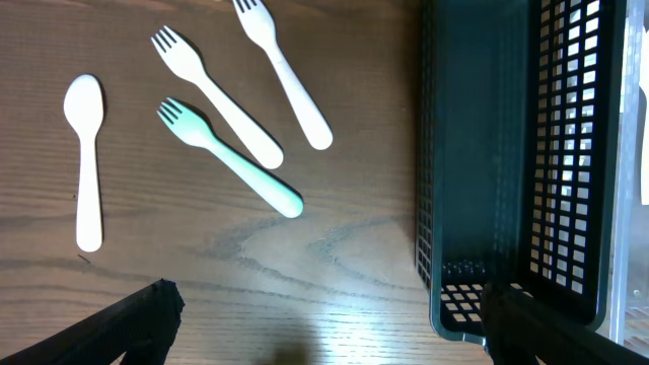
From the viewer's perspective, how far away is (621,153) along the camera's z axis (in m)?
0.226

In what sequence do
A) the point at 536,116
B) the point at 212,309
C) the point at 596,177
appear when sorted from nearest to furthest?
the point at 596,177 → the point at 536,116 → the point at 212,309

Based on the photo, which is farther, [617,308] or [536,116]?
[536,116]

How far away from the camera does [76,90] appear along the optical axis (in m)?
0.290

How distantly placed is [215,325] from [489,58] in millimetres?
361

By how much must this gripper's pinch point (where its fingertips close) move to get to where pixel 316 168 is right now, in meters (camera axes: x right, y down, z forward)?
(-0.009, -0.047, 0.211)

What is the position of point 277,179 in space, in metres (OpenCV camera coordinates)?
(-0.046, -0.003, 0.306)

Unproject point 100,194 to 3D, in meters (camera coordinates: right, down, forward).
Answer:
(-0.210, 0.010, 0.302)

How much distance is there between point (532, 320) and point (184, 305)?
1.036 ft

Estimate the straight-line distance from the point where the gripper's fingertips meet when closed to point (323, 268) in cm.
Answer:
22.5

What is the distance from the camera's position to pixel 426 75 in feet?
0.882

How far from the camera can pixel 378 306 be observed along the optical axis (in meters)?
0.320

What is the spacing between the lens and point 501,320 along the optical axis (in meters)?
0.084

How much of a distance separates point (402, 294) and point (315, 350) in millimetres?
101

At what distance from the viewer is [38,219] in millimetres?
303

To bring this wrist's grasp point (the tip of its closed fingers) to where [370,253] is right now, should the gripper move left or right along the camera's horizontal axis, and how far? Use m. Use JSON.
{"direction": "right", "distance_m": 0.042}

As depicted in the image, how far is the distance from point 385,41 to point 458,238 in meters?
0.197

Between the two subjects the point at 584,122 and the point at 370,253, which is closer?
the point at 584,122

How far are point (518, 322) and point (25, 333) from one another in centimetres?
42.2

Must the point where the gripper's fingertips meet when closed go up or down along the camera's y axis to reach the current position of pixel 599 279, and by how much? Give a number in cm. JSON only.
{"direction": "down", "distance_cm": 3.5}

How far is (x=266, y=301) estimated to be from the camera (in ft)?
1.038

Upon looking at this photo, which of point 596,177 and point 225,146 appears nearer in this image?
point 596,177

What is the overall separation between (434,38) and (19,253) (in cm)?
40.5

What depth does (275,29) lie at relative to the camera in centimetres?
29.3

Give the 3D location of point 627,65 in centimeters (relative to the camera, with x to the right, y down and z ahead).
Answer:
(20.5, -8.0, 22.3)

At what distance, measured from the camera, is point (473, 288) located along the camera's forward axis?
29.5 centimetres

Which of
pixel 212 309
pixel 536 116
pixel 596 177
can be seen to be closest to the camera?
pixel 596 177
